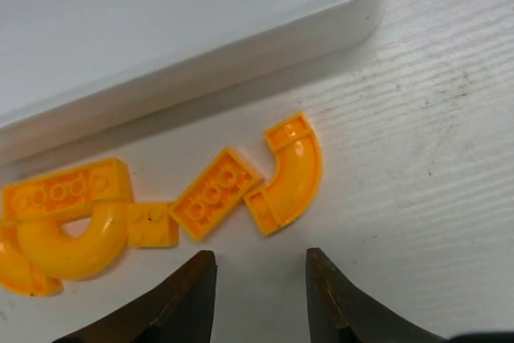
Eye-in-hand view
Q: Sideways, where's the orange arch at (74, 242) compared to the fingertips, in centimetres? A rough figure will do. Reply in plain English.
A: Measured sideways from the fingers, the position of the orange arch at (74, 242) is 7 centimetres left.
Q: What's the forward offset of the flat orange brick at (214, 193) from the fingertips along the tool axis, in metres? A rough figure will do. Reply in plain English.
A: The approach depth from the fingertips to the flat orange brick at (214, 193) is about 0.02 metres.
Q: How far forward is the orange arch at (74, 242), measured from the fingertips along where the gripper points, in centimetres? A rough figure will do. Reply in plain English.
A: The axial distance from the jaws to the orange arch at (74, 242) is 1 centimetre.
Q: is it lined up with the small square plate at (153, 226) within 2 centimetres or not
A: No
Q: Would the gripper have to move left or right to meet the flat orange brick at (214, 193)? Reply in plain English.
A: In the photo, the flat orange brick at (214, 193) is found to the left of the gripper.
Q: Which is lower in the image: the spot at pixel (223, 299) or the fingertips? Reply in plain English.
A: The spot at pixel (223, 299) is lower in the image.
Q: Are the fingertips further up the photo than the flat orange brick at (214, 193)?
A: No.
